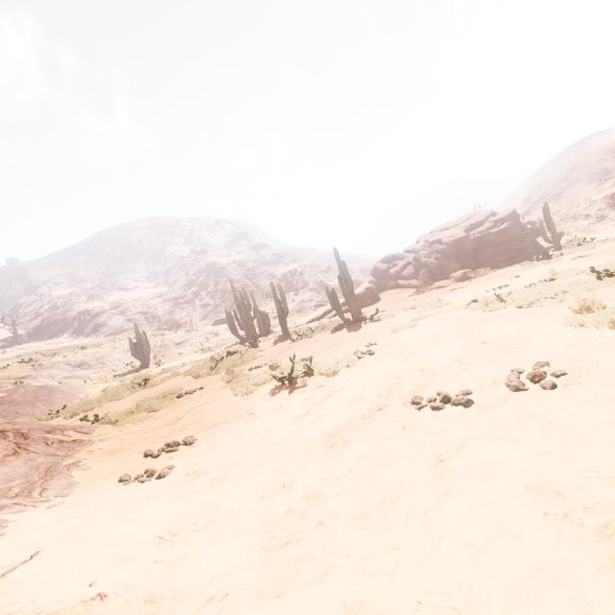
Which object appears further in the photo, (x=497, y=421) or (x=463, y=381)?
(x=463, y=381)

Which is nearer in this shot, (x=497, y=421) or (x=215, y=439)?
(x=497, y=421)

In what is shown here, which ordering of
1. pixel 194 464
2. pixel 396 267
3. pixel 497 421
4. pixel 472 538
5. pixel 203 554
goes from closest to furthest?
1. pixel 472 538
2. pixel 203 554
3. pixel 497 421
4. pixel 194 464
5. pixel 396 267

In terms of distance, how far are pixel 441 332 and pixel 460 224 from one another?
871 inches

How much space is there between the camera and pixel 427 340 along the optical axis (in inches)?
281

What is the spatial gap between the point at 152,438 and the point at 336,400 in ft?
11.9

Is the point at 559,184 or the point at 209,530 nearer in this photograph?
the point at 209,530

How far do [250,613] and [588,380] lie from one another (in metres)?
3.70

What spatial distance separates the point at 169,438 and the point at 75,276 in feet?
295

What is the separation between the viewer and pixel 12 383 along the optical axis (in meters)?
16.8

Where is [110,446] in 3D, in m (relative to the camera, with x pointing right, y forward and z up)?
(-3.58, 5.60, -2.53)

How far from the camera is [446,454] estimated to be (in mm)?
2688

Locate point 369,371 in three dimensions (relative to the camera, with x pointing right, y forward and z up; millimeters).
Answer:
(1224, 6070, -1261)

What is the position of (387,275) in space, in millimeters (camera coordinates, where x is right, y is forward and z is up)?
(7037, 26969, 2823)

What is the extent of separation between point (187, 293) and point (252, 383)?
59.0 meters

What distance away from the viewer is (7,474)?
4.12 m

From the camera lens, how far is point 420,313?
464 inches

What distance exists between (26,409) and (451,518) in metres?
19.6

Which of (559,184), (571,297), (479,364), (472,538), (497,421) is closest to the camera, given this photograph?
(472,538)

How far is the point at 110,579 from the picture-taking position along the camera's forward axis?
200 cm

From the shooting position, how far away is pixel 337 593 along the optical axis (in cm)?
170

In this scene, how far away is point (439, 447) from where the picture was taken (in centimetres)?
281

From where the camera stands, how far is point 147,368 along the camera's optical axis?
2584cm
